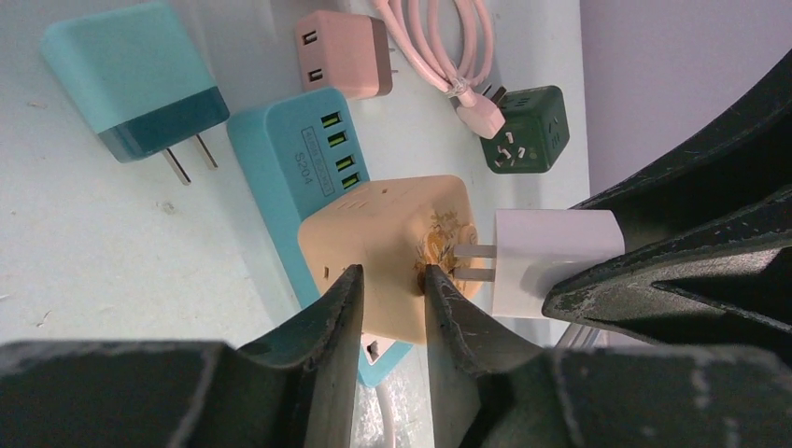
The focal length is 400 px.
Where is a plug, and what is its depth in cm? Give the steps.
Location: (122, 56)
Edges: (87, 123), (200, 57)
Apparent size = √((200 - 87)² + (123 - 57)²) = 131 px
Physical size ≈ 4.4 cm
Distance = focal length × physical size / apparent size = 400 × 4.4 / 131 = 13.4 cm
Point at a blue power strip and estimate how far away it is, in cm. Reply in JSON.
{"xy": [292, 135], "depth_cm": 17.4}
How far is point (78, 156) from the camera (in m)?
0.14
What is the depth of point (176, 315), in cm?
17.1
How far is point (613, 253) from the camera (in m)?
0.13
